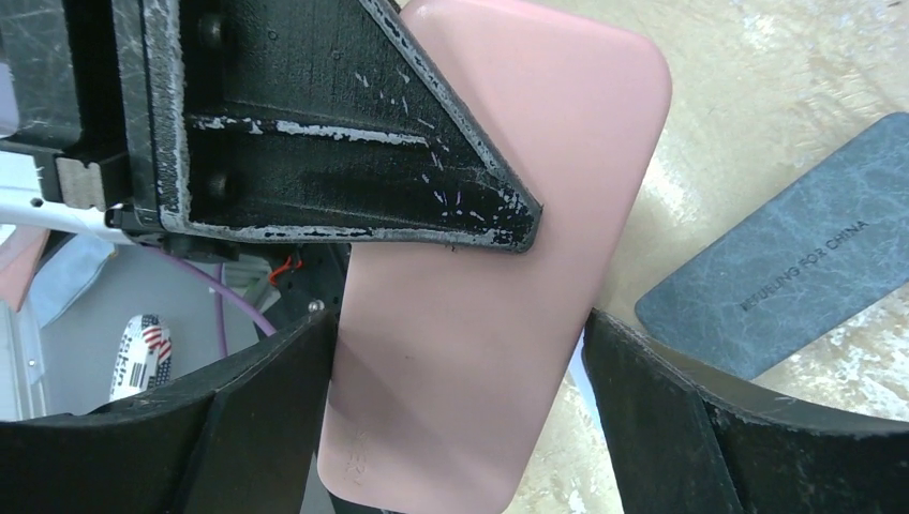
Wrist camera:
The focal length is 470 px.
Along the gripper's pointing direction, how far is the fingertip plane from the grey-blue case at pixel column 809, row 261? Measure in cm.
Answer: 7.3 cm from the fingertips.
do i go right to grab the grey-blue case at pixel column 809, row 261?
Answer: Yep.
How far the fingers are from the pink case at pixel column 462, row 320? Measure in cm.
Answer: I estimate 2.1 cm.
